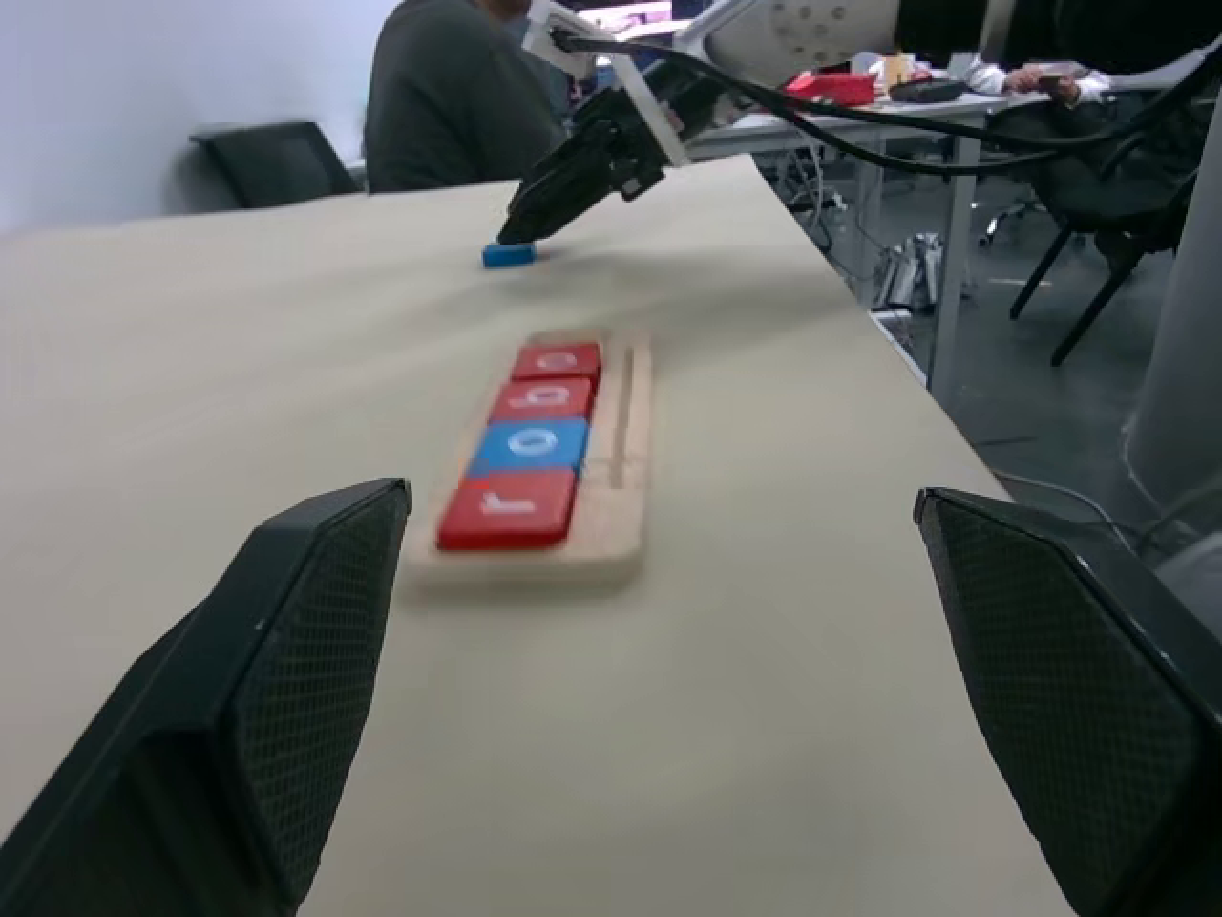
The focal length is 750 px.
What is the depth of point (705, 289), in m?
0.349
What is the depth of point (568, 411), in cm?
23.4
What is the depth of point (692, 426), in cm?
24.1
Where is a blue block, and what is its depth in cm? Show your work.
Position in the image: (537, 444)
Endpoints: (477, 449), (586, 445)
Size in the image = sqrt((586 - 477)**2 + (449 - 445)**2) = 109 px
True size ~ 3.2 cm
Distance from the camera = focal length * true size / size in the image = 750 * 3.2 / 109 = 22.0 cm
